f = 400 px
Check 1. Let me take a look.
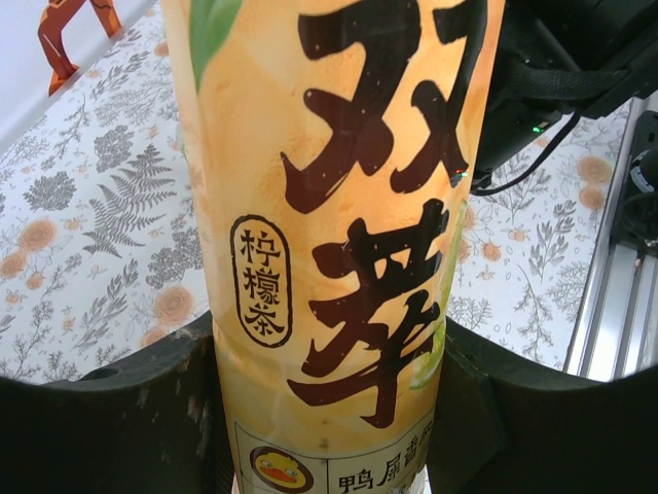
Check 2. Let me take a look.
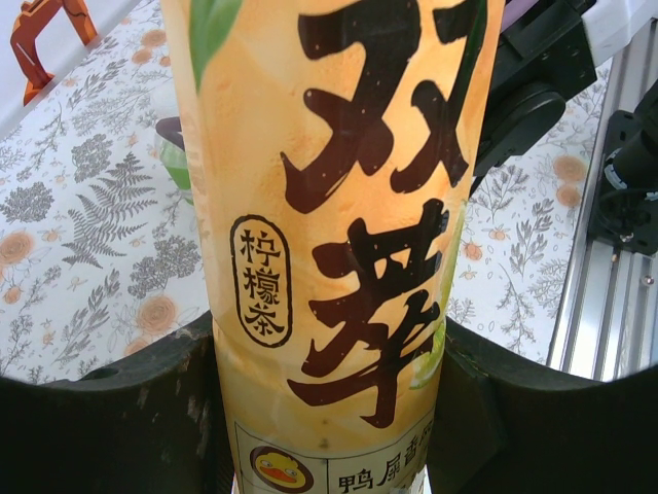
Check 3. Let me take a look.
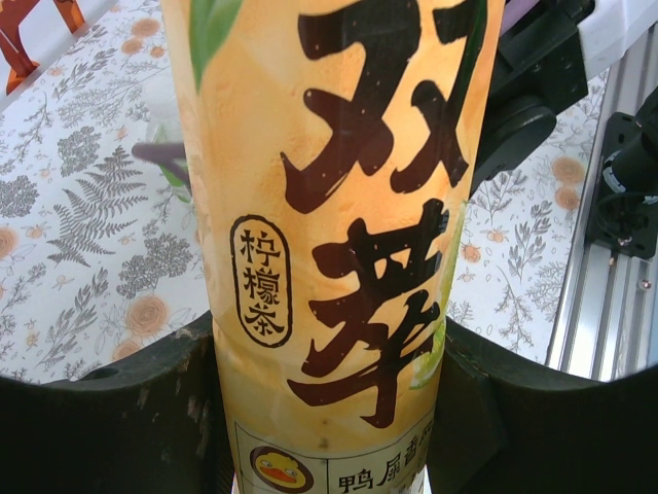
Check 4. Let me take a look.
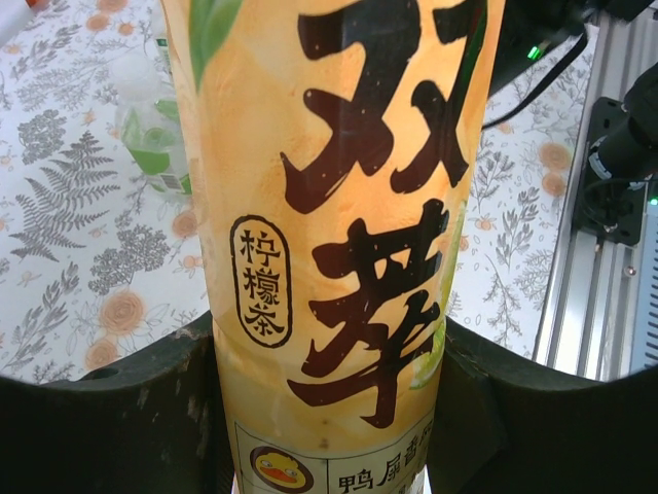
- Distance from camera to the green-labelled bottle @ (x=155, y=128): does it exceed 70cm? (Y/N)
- N
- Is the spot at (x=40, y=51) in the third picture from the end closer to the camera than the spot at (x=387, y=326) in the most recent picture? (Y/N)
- N
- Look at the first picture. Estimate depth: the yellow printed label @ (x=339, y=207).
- About 6.2cm
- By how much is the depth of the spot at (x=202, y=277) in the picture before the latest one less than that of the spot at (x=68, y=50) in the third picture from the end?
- 18.1cm
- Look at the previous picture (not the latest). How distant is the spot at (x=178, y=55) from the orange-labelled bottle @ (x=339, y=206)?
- About 3.4cm
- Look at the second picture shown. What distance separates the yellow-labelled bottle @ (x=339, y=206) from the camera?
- About 6.0cm
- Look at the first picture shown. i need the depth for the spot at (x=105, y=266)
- About 44.6cm
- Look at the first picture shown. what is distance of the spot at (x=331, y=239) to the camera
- About 6.4cm
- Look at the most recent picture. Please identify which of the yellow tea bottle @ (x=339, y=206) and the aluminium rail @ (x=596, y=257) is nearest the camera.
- The yellow tea bottle
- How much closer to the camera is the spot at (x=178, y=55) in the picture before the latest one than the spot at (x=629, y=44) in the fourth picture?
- 49.7cm
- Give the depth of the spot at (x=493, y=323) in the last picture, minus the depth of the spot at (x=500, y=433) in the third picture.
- 33.6cm
